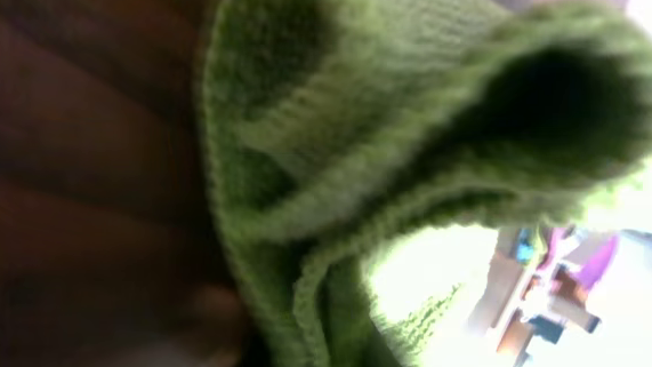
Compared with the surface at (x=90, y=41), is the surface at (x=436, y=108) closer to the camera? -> no
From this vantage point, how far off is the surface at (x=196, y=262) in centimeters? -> roughly 6.9 cm
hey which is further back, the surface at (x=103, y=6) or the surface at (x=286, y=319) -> the surface at (x=286, y=319)
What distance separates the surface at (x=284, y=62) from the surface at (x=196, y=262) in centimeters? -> roughly 4.0 cm
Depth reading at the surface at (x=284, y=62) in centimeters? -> roughly 6.0 cm
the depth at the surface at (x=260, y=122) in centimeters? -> roughly 6.2 cm
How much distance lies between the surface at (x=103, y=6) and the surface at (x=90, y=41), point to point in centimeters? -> roughly 0.4 cm
